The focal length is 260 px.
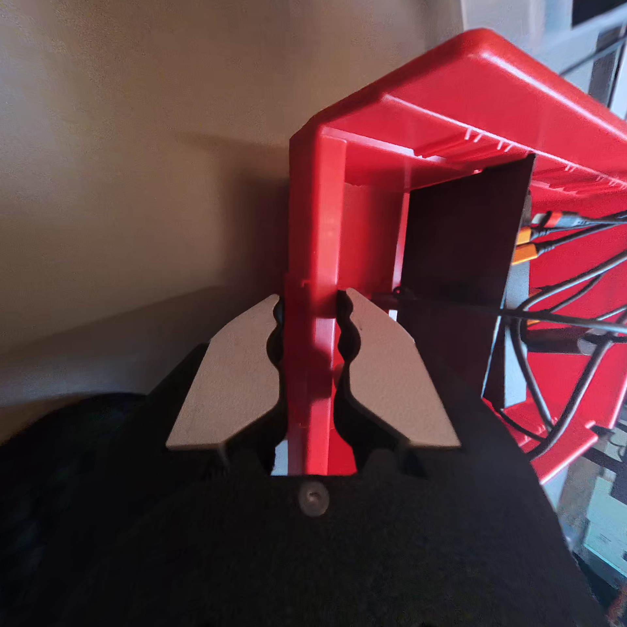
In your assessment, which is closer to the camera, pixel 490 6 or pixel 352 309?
pixel 352 309

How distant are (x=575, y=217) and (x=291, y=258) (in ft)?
0.559

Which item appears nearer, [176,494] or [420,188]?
[176,494]

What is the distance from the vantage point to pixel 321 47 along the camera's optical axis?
148 mm

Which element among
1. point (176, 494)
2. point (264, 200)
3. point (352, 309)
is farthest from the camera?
point (264, 200)

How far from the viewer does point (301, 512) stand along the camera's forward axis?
0.158 feet

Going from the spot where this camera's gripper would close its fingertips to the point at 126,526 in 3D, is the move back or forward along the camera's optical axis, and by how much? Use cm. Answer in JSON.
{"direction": "back", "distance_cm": 9.5}

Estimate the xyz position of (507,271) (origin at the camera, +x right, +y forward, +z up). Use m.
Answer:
(0.102, 0.139, 0.022)

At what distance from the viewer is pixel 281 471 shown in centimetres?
20.5

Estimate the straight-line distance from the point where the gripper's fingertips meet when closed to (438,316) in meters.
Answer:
0.089

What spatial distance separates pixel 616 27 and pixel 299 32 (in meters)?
0.376

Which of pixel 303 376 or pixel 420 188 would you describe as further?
pixel 420 188

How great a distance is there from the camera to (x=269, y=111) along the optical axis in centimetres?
14.4

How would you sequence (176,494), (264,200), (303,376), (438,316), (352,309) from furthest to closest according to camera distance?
(438,316), (264,200), (303,376), (352,309), (176,494)

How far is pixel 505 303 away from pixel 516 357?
38 mm

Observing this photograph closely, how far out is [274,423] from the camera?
0.234 feet

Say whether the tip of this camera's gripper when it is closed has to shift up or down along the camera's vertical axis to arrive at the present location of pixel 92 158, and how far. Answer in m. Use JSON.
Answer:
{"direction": "up", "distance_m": 0.060}

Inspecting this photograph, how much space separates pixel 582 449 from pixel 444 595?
284 mm

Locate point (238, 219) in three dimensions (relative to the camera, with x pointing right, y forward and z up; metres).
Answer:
(-0.043, 0.150, 0.054)

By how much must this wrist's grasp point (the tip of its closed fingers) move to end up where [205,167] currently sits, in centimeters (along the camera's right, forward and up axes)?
(-5.5, -0.8, 6.7)

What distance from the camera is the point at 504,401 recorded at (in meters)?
0.177

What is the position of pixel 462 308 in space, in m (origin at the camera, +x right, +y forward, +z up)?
(0.088, 0.155, 0.003)

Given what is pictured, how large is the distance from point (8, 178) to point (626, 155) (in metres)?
0.281

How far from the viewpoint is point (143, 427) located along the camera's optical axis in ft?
0.216

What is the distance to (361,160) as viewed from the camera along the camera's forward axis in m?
0.127

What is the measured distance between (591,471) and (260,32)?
5.648 meters

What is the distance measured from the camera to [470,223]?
155mm
